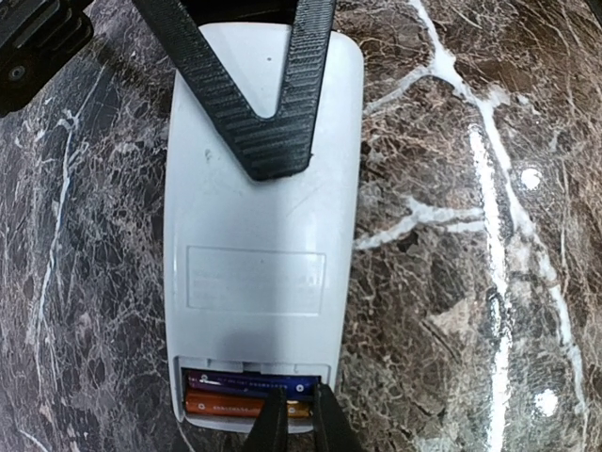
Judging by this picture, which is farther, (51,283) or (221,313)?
(51,283)

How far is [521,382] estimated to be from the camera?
3.59 inches

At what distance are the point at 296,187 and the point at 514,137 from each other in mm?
95

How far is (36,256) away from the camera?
0.543ft

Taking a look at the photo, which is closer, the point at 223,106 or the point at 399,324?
the point at 223,106

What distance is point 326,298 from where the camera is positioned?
89 millimetres

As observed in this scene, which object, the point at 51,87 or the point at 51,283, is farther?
the point at 51,87

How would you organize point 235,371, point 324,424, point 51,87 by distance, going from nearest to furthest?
point 324,424 < point 235,371 < point 51,87

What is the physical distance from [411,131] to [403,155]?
0.037 ft

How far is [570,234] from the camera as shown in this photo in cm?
9.4

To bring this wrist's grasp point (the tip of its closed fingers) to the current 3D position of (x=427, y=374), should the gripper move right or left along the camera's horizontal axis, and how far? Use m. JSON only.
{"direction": "right", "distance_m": 0.046}

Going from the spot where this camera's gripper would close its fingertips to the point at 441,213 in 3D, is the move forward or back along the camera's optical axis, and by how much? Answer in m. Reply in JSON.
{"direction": "forward", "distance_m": 0.018}

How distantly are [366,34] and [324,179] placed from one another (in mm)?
94

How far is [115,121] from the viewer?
0.162 m

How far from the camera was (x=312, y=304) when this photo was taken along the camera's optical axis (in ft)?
0.291

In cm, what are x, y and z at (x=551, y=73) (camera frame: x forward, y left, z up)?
(10.4, -11.9, 7.1)

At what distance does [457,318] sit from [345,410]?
0.053m

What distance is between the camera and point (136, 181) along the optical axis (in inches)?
5.85

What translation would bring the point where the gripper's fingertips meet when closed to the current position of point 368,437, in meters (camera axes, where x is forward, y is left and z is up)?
(0.010, -0.026, -0.026)

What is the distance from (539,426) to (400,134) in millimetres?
132

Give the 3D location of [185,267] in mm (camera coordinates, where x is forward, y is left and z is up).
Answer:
(85, 29, -11)

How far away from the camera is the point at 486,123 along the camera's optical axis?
0.110m

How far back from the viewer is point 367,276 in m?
0.114

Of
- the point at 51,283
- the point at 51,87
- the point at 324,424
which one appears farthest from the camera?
the point at 51,87

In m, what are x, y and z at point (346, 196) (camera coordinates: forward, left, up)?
(0.086, -0.014, 0.008)

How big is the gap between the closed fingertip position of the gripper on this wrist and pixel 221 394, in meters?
0.026

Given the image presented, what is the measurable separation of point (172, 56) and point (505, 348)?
14.1 cm
